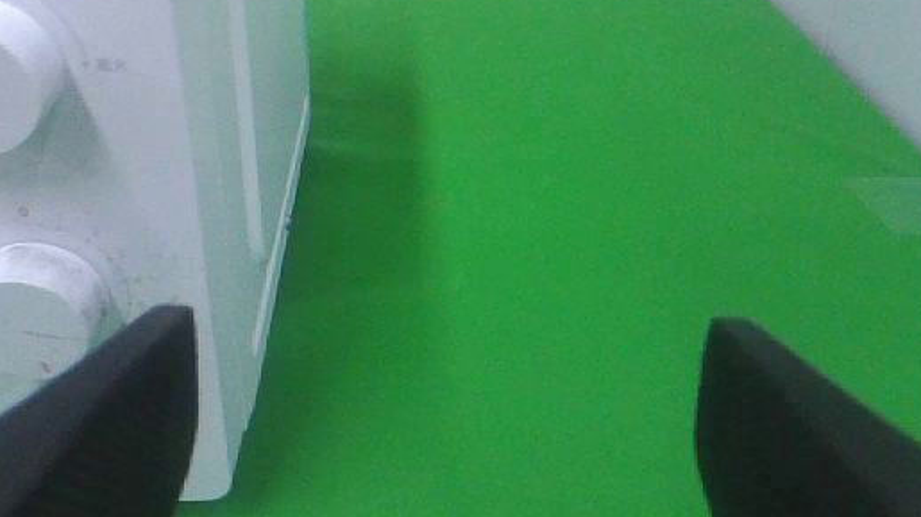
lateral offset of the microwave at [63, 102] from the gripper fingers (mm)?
Left 100 mm.
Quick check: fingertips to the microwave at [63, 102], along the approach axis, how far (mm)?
Approximately 123 mm.
